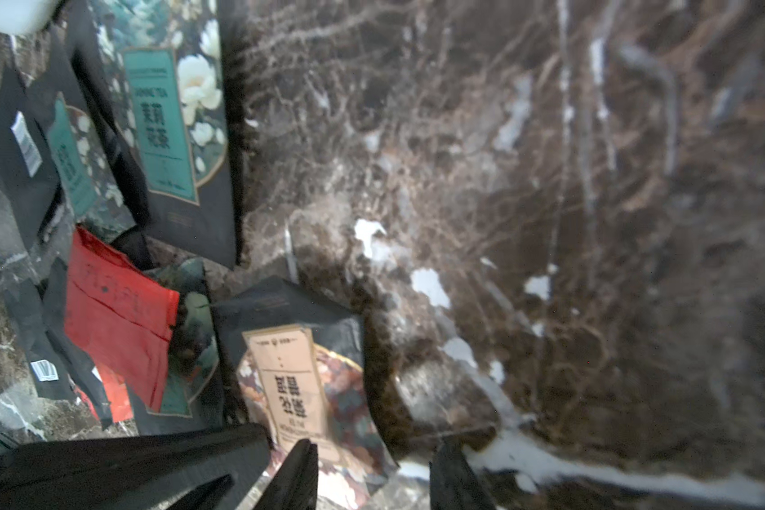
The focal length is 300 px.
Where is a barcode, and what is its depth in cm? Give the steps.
Pixel: (19, 128)
Endpoints: (15, 117), (37, 170)
Apparent size = √((37 - 15)² + (170 - 117)²) = 57 px
Physical size ≈ 3.6 cm
Distance from the camera = focal length · physical size / apparent size = 300 · 3.6 / 57 = 18.9 cm
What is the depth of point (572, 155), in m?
0.068
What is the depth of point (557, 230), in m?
0.072
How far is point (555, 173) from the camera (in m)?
0.070
